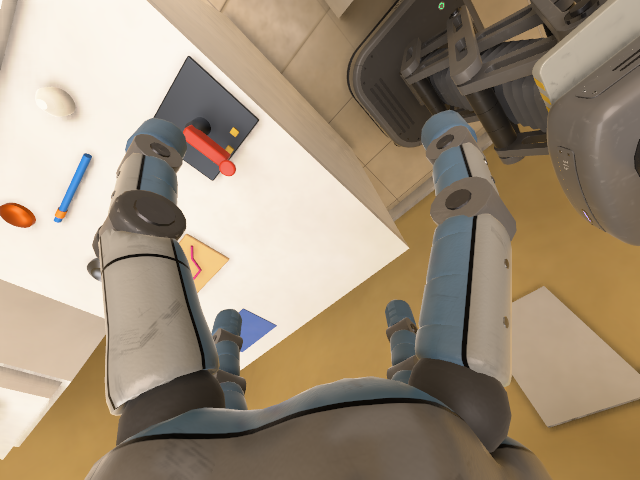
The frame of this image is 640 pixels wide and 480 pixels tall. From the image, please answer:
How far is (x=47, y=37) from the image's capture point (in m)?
0.36

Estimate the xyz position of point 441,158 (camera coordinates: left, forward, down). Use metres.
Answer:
(-0.037, 0.076, -0.025)

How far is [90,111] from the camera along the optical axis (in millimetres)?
415

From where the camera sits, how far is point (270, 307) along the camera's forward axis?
713mm

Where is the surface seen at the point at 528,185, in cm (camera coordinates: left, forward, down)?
(-82.5, 99.8, -21.6)

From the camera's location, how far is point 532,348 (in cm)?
70.1

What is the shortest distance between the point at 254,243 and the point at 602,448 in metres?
0.87

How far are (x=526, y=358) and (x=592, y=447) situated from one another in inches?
7.70

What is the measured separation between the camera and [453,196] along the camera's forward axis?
63mm

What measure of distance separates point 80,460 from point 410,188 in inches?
96.46

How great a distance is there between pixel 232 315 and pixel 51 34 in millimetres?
517

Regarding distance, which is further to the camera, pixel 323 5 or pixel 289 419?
pixel 323 5

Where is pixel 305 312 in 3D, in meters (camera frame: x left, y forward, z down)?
(0.042, 0.734, 0.211)

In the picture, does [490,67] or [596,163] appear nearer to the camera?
[596,163]

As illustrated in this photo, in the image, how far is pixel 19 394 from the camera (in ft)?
2.50

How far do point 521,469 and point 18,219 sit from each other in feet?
2.57

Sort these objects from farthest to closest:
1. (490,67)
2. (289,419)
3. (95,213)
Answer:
(95,213)
(490,67)
(289,419)

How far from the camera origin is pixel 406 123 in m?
1.05

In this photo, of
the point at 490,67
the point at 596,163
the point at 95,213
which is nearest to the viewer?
the point at 596,163

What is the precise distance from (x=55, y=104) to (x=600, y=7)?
0.73 m

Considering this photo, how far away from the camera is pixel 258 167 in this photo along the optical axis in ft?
1.59

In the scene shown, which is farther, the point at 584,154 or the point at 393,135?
the point at 393,135

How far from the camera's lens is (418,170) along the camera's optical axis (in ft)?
4.67
